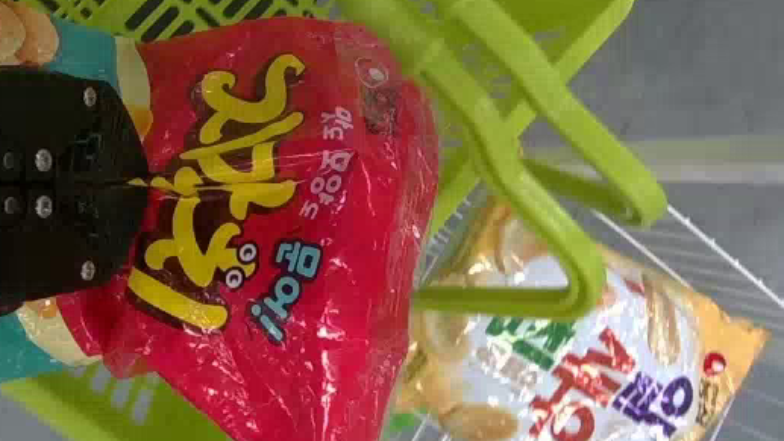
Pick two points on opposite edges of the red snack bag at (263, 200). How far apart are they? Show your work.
True span ≈ 14.0 cm
Endpoints: (208, 418), (309, 18)
Span in the image = √((309 − 208)² + (418 − 18)²) = 413 px
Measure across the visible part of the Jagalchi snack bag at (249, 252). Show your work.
True span ≈ 13.9 cm
Endpoints: (208, 416), (308, 18)
Span in the image = √((308 − 208)² + (416 − 18)²) = 410 px
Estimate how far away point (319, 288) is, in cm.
16.8
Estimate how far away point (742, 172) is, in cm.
23.7
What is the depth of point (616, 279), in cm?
36.9
